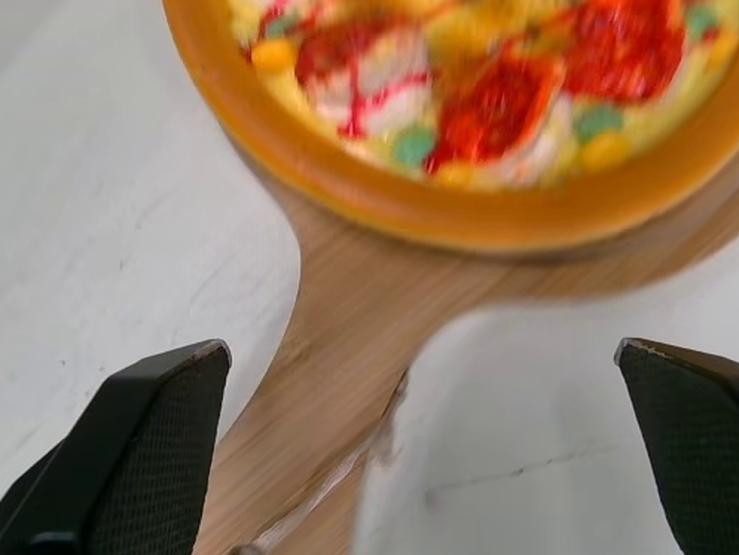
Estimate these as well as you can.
1. How much distance separates the camera from the point at <66, 296> in centimeters?
About 15.7 centimetres.
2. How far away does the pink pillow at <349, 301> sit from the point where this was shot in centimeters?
Not visible.
3. Point to the pizza.
<498, 48>
